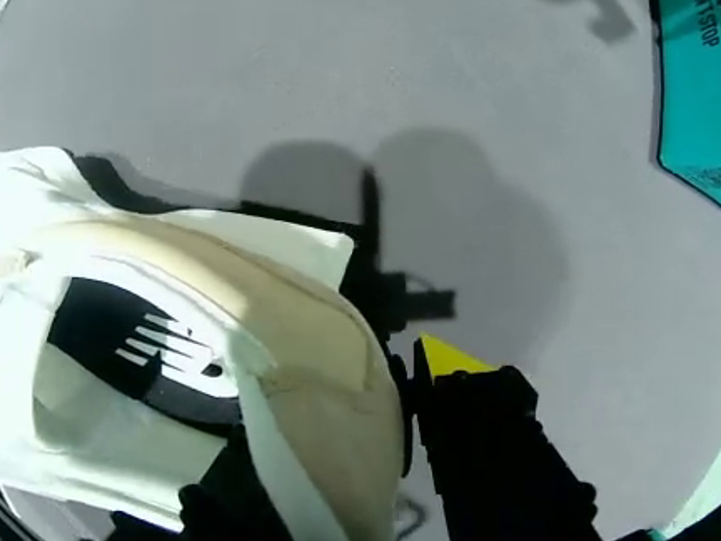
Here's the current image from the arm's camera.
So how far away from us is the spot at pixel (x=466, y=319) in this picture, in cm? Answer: Close to 18.6 cm.
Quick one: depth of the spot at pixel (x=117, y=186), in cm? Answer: It's about 17.0 cm away.
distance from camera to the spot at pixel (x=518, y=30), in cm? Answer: Approximately 15.9 cm.
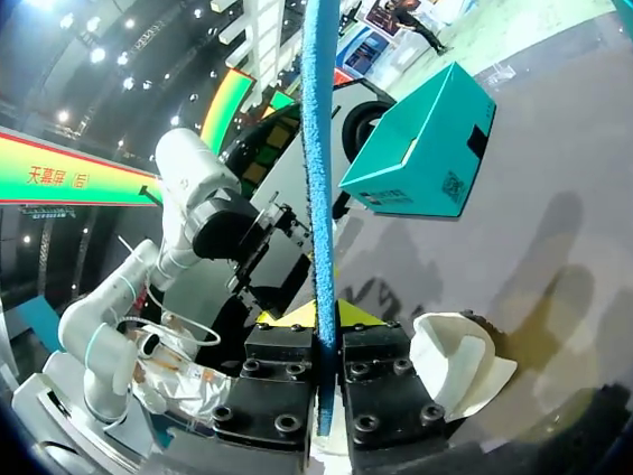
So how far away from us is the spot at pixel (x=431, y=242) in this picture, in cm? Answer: Close to 39.2 cm.
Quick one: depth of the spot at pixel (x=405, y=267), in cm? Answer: It's about 43.0 cm away.
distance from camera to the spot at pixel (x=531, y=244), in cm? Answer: Approximately 19.6 cm.
